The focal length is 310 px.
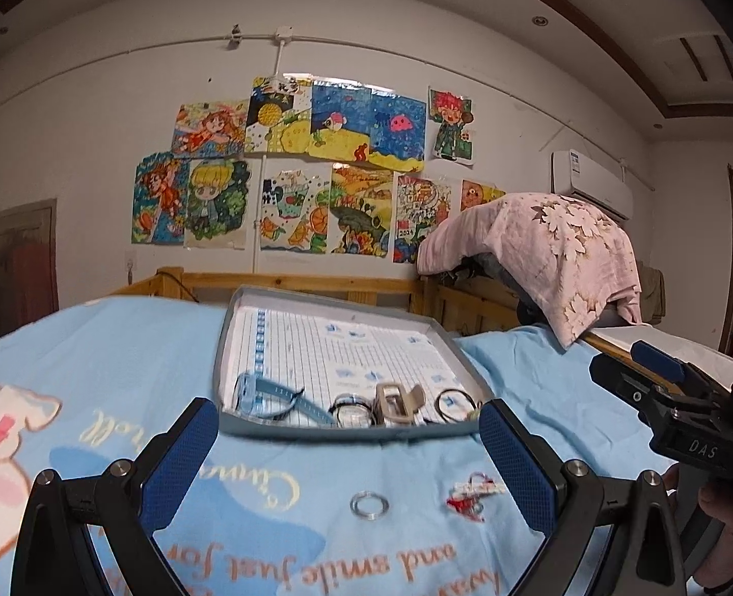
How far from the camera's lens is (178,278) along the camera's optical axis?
1025mm

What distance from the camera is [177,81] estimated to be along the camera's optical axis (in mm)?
901

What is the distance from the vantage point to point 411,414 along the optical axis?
32.2 cm

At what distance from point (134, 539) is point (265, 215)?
120.6 centimetres

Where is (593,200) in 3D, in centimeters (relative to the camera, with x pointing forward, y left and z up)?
(134.9, -126.8, 55.5)

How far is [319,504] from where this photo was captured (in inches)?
8.50

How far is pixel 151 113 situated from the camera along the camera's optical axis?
0.903m

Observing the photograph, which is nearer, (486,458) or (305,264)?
(486,458)

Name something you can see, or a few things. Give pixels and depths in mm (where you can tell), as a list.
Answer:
- wall (98, 109)
- blue watch (273, 397): 304 mm
- beige watch (398, 402): 339 mm
- wooden bed rail (302, 282): 1184 mm
- silver ring (369, 505)
- pink floral cloth (546, 253): 641 mm

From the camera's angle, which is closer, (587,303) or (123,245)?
(587,303)

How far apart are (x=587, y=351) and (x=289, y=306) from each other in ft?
1.871

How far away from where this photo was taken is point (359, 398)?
0.362m

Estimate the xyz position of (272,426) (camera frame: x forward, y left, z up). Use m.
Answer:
(0.262, 0.085, -0.118)

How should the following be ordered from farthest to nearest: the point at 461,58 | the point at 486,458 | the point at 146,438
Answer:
1. the point at 461,58
2. the point at 486,458
3. the point at 146,438

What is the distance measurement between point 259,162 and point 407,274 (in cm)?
76.4

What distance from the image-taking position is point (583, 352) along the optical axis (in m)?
0.506

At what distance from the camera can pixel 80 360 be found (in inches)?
8.97

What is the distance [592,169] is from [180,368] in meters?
1.963
